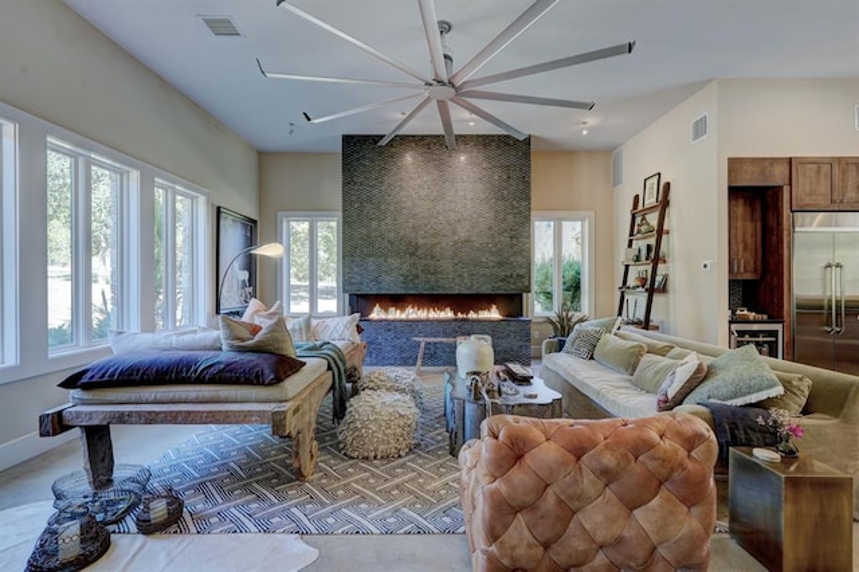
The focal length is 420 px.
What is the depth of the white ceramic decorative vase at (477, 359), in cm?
314.3
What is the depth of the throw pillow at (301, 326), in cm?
446.1
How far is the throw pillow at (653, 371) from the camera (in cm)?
304.2
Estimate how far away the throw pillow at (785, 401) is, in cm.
225.4
